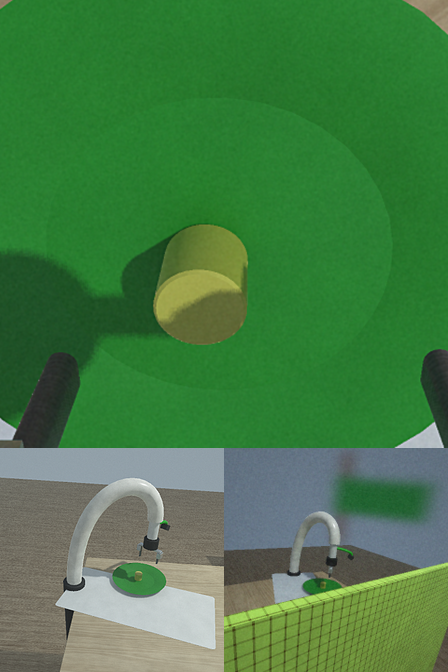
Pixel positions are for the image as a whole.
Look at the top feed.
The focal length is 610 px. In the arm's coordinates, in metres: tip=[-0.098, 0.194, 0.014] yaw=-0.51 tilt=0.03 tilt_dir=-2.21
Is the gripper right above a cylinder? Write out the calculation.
Cylinder: pixel (202, 286)
Where the gripper would land: (252, 185)
Offset right in the image ≈ -0.016 m
Offset up in the image ≈ -0.021 m
Image right, in the arm's axes = (cos(yaw), sin(yaw)) = (cos(-0.51), sin(-0.51)) = (0.873, -0.488)
Image up, in the arm's axes = (-sin(yaw), cos(yaw)) = (0.488, 0.873)
Move = offset right × image right + offset up × image up = -0.016 × (0.873, -0.488) + (-0.021) × (0.488, 0.873) = (-0.024, -0.011) m
New position = tip + move = (-0.098, 0.194) + (-0.024, -0.011) = (-0.122, 0.183) m
Length of the move = √((-0.024)² + (-0.011)²) = 0.026 m
Lined up (within 0.02 m)? 0.026 ≥ 0.02, so no
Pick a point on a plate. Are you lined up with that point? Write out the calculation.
Plate: pixel (242, 141)
Where the gripper would land: (252, 185)
Offset right in the image ≈ -0.003 m
Offset up in the image ≈ 0.017 m
Image right, in the arm's axes = (cos(yaw), sin(yaw)) = (cos(-0.51), sin(-0.51)) = (0.873, -0.488)
Image up, in the arm's axes = (-sin(yaw), cos(yaw)) = (0.488, 0.873)
Move = offset right × image right + offset up × image up = -0.003 × (0.873, -0.488) + 0.017 × (0.488, 0.873) = (0.006, 0.016) m
New position = tip + move = (-0.098, 0.194) + (0.006, 0.016) = (-0.092, 0.210) m
Length of the move = √(0.006² + 0.016²) = 0.017 m
Lined up (within 0.02 m)? 0.017 < 0.02, so yes
